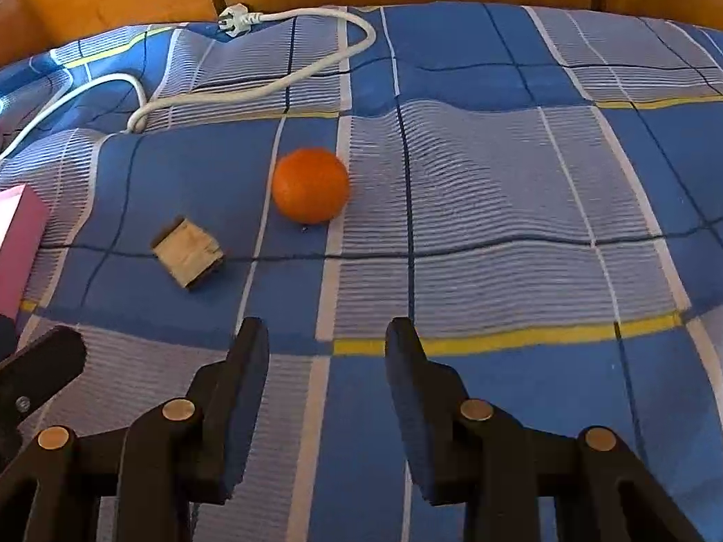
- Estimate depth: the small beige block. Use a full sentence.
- Along the camera's viewing axis, the small beige block is 19 centimeters out.
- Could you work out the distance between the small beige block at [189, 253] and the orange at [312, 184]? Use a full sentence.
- The small beige block and the orange sit about 7 centimeters from each other.
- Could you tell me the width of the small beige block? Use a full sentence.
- The breadth of the small beige block is about 3 centimeters.
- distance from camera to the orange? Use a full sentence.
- By my estimate, the orange is 20 centimeters from the camera.
